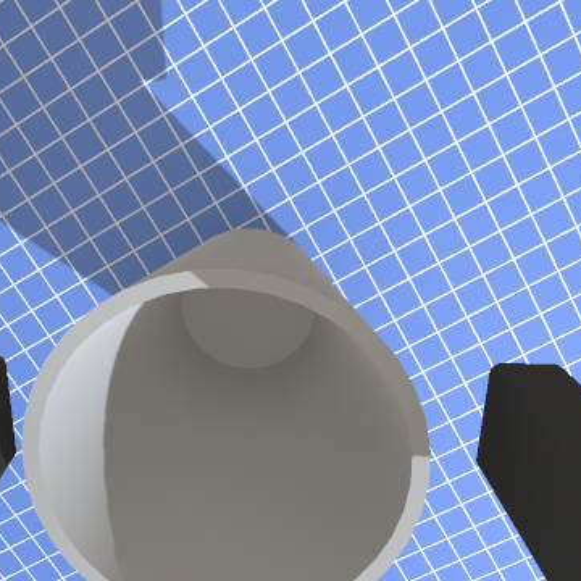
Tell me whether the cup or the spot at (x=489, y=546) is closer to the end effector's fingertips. cup
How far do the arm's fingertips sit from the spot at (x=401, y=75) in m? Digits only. 0.113
